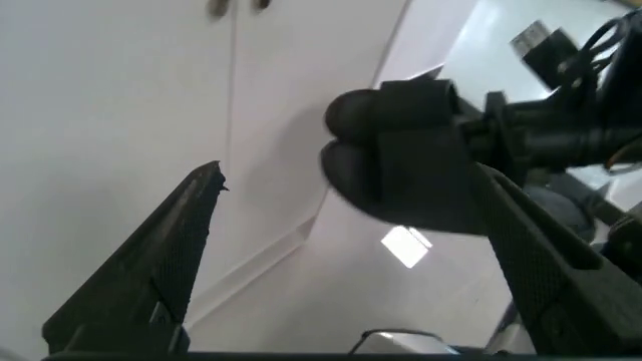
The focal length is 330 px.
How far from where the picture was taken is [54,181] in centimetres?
20.2

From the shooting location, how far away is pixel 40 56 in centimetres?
16.1

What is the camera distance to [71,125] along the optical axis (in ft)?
0.630

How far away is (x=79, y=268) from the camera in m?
0.262

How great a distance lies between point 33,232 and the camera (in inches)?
8.34

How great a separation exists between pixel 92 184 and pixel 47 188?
0.027 m

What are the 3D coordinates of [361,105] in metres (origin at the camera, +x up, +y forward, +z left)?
(0.082, 0.340, -0.043)

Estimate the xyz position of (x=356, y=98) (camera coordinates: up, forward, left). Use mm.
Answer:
(89, 340, -38)

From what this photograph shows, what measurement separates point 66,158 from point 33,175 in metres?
0.019

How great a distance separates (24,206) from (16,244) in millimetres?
30

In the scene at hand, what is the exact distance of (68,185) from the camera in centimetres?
21.2

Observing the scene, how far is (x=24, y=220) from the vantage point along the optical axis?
0.203m

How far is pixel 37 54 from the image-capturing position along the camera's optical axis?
0.524ft

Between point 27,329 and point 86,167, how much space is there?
15.0cm

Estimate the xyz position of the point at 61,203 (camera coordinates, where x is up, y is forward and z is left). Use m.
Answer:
(-0.012, 0.215, 0.170)

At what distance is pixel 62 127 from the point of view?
0.188 metres
